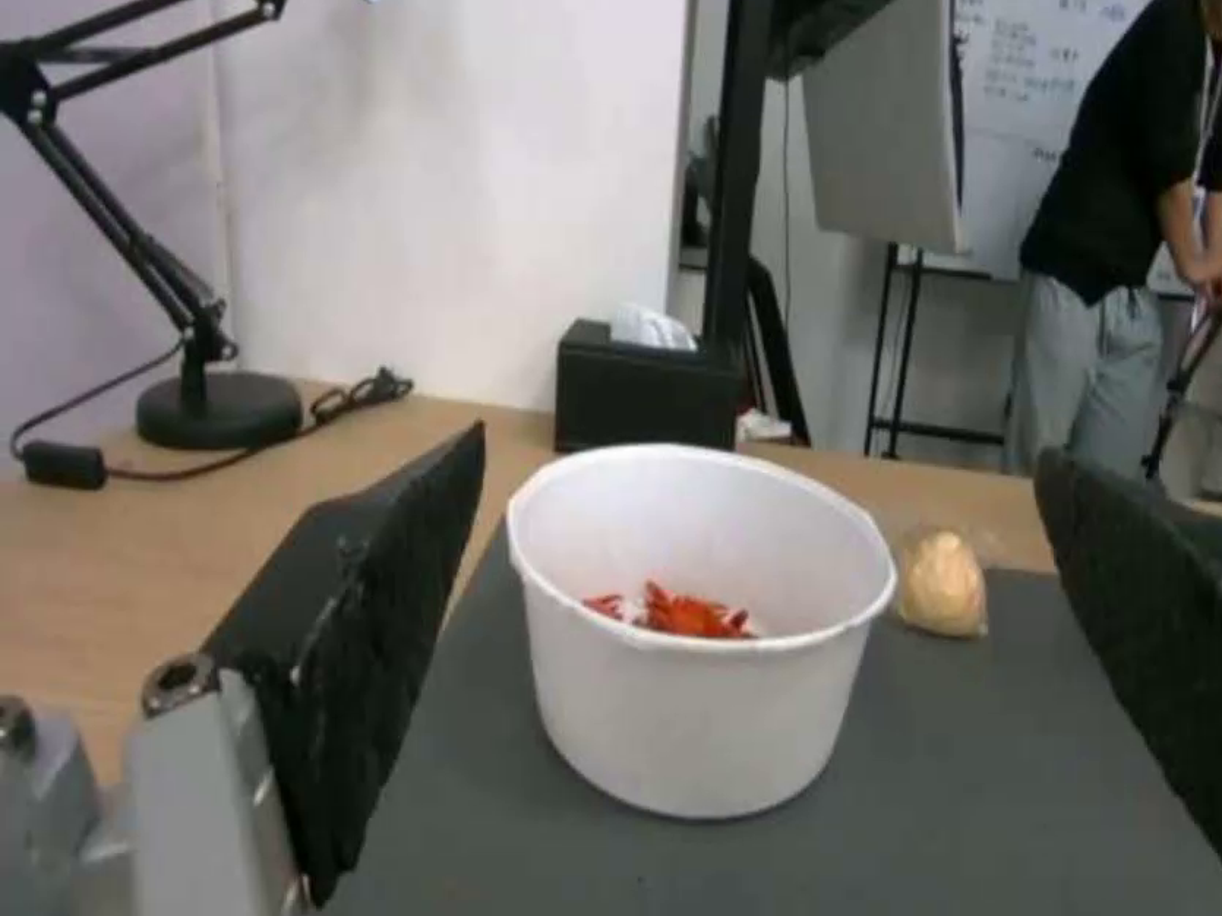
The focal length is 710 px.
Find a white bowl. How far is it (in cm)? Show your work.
Location: (690, 727)
Opposite edges: (513, 561), (849, 691)
Span in the image = √((849 - 513)² + (691 - 561)²) = 360 px
True span ≈ 18.4 cm
Distance = focal length · true span / span in the image = 710 · 18.4 / 360 = 36.3 cm
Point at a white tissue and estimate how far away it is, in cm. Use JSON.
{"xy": [641, 325], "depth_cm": 80.8}
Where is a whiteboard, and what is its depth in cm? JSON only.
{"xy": [1047, 8], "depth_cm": 260.7}
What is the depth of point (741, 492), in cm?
52.4
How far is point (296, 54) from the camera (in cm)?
80.0
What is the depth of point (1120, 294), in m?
2.10
